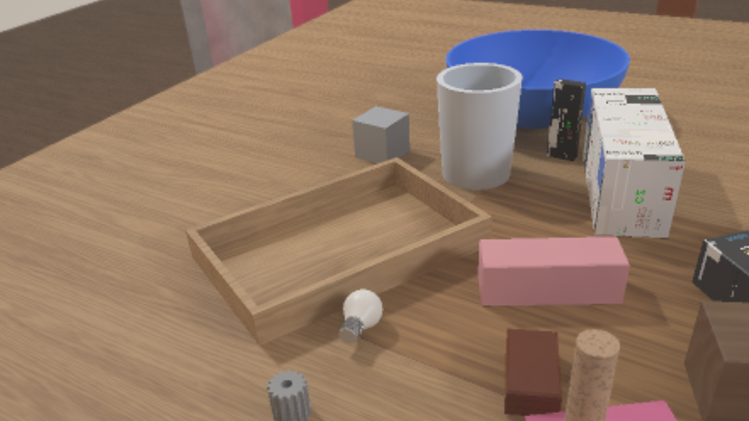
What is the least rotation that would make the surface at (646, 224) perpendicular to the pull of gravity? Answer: 90°
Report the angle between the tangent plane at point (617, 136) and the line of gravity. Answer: 90°
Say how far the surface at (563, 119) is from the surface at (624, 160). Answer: 12.8 cm
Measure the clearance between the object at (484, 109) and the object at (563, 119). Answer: 3.7 cm
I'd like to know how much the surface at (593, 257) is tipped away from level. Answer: 2°
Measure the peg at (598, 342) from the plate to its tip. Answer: 6.2 cm
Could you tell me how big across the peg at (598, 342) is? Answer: 1.8 cm
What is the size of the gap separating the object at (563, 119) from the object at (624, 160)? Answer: 0.5 cm
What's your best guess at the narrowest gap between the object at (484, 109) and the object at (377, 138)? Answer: 4.4 cm
